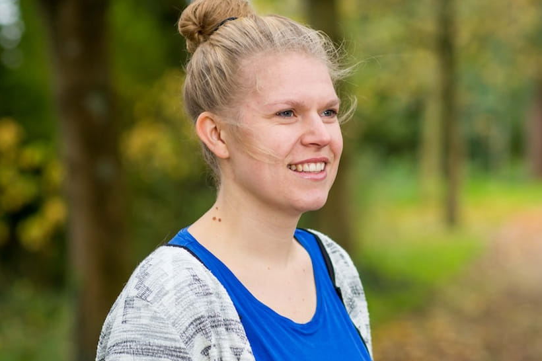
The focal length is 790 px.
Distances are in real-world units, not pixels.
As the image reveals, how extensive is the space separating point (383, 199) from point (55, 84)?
10195mm

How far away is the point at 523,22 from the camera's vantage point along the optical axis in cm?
1820

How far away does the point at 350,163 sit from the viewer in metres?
11.5

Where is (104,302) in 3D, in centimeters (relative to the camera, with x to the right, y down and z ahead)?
(-132, 97, 633)

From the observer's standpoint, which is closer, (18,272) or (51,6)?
(51,6)

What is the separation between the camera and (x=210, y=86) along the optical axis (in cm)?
198

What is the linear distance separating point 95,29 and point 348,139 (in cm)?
542

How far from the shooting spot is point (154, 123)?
10.5m

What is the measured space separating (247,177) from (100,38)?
15.2 feet

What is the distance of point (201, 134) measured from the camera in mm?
1993

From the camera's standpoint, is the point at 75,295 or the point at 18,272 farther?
the point at 18,272

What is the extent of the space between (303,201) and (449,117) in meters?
15.2

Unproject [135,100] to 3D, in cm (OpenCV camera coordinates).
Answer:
(-182, -107, 1074)

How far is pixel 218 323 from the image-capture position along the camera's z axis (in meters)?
1.76

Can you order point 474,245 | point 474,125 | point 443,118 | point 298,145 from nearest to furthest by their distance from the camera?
point 298,145, point 474,245, point 443,118, point 474,125

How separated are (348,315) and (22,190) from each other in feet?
25.4

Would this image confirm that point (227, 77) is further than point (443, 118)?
No

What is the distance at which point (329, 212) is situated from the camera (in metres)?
10.7

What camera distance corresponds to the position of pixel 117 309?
179 cm

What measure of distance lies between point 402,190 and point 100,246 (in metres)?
19.7

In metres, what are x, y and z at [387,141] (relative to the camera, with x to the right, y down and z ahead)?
(4.66, -1.57, 31.36)

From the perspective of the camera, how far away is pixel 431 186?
2317 centimetres

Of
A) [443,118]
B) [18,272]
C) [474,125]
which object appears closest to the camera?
[18,272]
